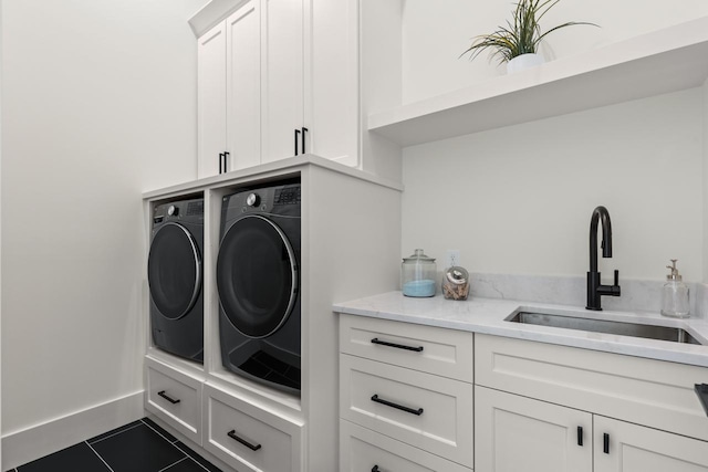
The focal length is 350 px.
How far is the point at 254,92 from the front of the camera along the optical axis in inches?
83.2

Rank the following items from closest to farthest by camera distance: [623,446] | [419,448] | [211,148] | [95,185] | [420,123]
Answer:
[623,446] → [419,448] → [420,123] → [95,185] → [211,148]

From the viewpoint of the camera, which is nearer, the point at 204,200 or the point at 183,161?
the point at 204,200

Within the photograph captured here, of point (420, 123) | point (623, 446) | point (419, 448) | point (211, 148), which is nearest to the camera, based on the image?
point (623, 446)

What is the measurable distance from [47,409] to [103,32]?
213 cm

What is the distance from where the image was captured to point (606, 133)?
1.50 metres

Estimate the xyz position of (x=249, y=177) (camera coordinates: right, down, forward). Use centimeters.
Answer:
(-47, -26, 157)

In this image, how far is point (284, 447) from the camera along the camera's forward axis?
1381 mm

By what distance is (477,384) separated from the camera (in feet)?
3.75

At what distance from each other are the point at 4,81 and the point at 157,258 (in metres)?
1.12

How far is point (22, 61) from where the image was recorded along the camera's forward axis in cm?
179

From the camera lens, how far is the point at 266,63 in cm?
205

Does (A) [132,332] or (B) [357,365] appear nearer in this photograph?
(B) [357,365]

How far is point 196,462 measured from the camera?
170 centimetres

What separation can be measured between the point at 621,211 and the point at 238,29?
234 centimetres

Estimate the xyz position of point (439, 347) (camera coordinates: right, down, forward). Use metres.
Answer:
(0.30, 0.39, 1.22)

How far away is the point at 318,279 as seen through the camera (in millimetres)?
1406

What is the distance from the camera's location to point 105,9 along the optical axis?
209cm

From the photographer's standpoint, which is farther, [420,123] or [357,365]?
[420,123]

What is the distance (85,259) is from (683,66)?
2822mm

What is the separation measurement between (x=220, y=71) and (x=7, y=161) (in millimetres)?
1257

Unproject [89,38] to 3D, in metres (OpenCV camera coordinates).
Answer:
(-1.53, -1.14, 2.02)

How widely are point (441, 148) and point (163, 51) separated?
196 cm
